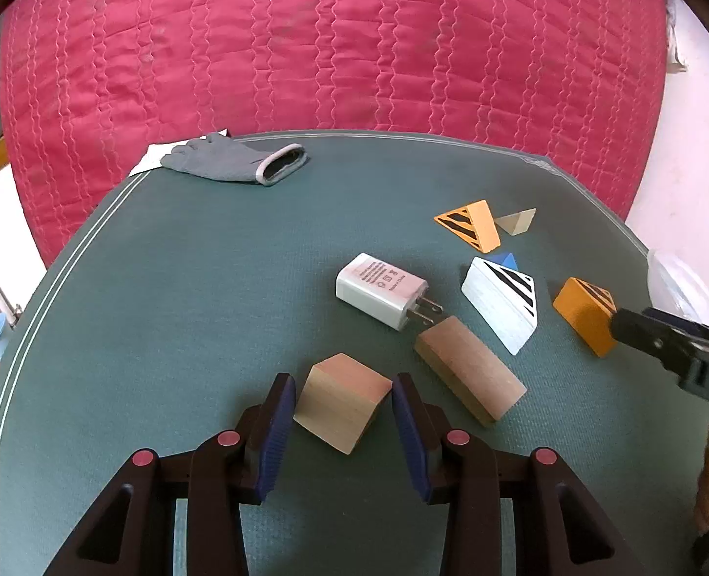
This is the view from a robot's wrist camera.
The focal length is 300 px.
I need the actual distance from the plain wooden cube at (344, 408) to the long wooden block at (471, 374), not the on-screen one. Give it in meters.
0.066 m
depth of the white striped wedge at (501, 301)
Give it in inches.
6.3 in
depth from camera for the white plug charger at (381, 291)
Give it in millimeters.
158 mm
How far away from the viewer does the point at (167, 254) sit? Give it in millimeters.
204 mm
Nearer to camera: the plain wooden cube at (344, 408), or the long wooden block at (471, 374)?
the plain wooden cube
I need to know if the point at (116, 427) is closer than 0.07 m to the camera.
no
